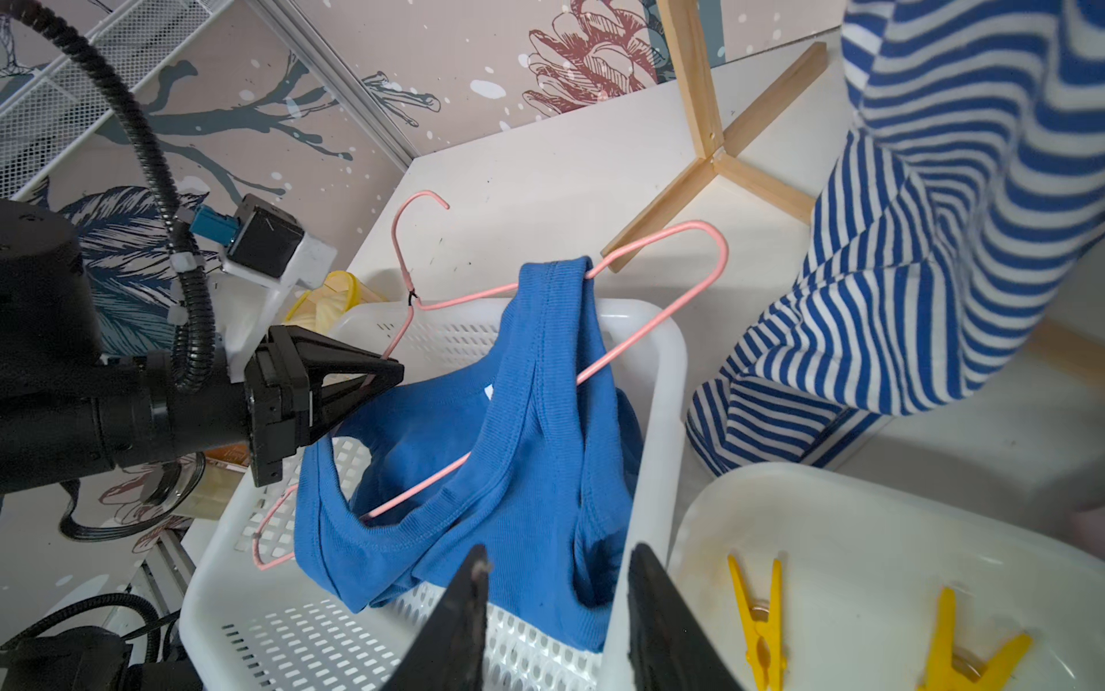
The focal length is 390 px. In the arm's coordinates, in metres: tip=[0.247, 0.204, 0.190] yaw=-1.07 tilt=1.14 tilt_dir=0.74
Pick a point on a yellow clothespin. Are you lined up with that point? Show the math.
Yellow clothespin: pixel (761, 627)
Spot straight below the gripper: (692, 604)
Offset right in the picture ≈ 0.032 m
Offset up in the picture ≈ -0.010 m
Picture right, in the arm's axes = (cos(yaw), sin(yaw)) = (cos(-1.07), sin(-1.07)) = (0.480, -0.877)
Picture up, in the arm's axes = (-sin(yaw), cos(yaw)) = (0.877, 0.480)
Move = offset right × picture right + offset up × picture up = 0.032 × (0.480, -0.877) + (-0.010) × (0.877, 0.480) = (0.007, -0.033) m
Goal = tip + move = (0.247, 0.204) + (0.007, -0.033) = (0.254, 0.171) m
Length of the move = √(0.007² + (-0.033)²) = 0.034 m
Lined up (within 0.02 m)? 0.034 ≥ 0.02, so no
